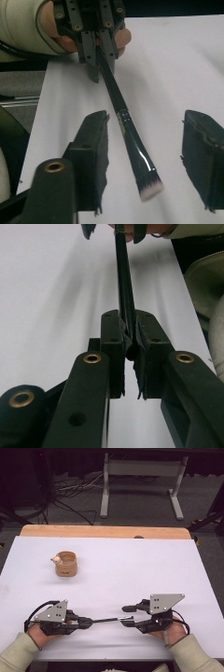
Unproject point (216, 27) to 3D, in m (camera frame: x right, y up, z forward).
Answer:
(0.219, 0.178, 0.455)

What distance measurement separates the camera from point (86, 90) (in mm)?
295

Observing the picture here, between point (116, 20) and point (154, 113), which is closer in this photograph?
point (116, 20)

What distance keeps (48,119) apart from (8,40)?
17.4 cm

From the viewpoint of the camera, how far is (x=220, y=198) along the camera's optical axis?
72 mm

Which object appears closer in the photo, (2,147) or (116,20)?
(116,20)

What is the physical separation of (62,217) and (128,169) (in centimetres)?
15.4

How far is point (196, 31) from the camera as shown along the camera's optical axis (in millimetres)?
440

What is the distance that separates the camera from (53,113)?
0.859 ft

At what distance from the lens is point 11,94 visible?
1270 millimetres

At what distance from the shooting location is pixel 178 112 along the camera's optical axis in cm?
25.6

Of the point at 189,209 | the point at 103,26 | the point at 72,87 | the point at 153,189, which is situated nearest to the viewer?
the point at 153,189

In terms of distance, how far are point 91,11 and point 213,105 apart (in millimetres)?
175

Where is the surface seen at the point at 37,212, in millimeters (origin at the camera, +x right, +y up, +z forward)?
(-17, -24, 53)

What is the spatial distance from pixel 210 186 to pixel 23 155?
0.292 m

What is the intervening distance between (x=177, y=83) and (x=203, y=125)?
0.755ft

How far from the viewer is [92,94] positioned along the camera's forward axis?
0.289 metres

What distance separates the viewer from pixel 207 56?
36.0 cm

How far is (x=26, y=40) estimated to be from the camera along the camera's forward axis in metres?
0.338

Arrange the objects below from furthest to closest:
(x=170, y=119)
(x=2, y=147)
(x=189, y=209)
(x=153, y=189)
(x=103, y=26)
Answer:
(x=2, y=147)
(x=170, y=119)
(x=103, y=26)
(x=189, y=209)
(x=153, y=189)

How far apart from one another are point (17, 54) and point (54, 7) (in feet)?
0.597

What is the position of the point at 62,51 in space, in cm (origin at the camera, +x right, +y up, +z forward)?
(-7.3, 8.9, 33.7)

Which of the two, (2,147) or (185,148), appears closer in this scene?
(185,148)
